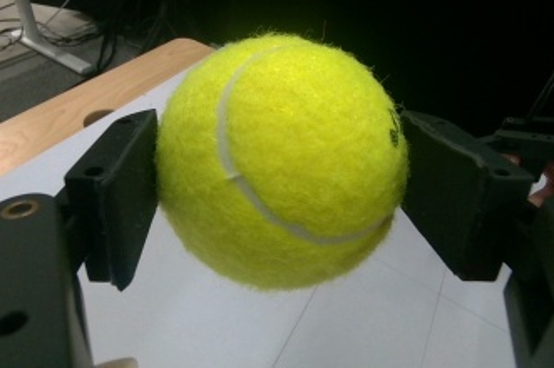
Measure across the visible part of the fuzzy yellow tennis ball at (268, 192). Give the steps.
Physical size ≈ 5.4 cm
Edge pixels: (237, 279), (322, 45)
Size in the image = √((322 − 237)² + (279 − 45)²) = 249 px
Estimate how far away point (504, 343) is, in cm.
28.9
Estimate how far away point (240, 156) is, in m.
0.067
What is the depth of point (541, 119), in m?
0.314
